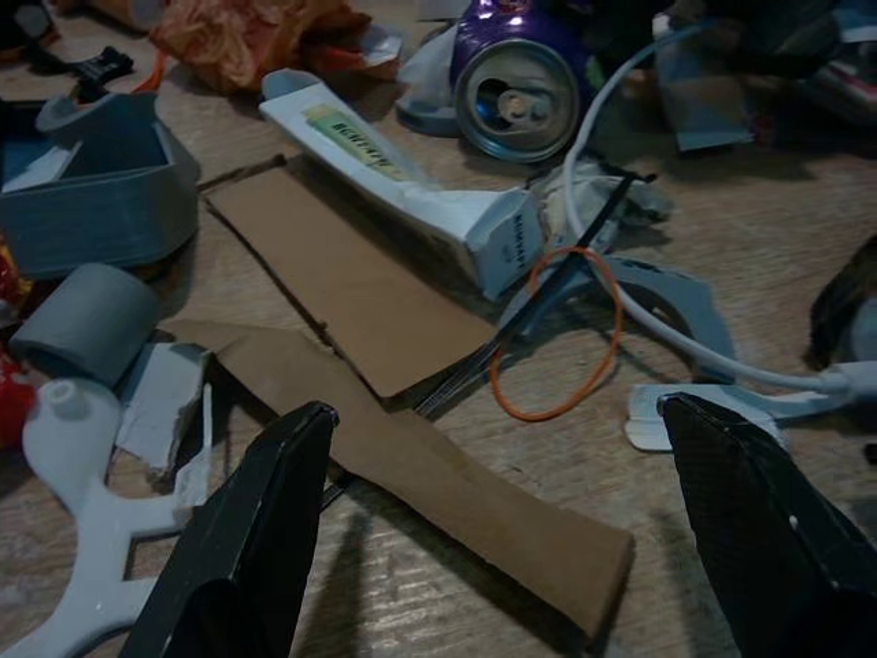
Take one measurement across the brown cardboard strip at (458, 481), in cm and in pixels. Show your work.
Real size ≈ 12.5 cm
Edge pixels: (232, 325), (620, 592)
Size in the image = √((620 − 232)² + (592 − 325)²) = 471 px
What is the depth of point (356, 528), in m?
0.134
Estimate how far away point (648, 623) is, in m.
0.118
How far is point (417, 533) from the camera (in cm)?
13.3
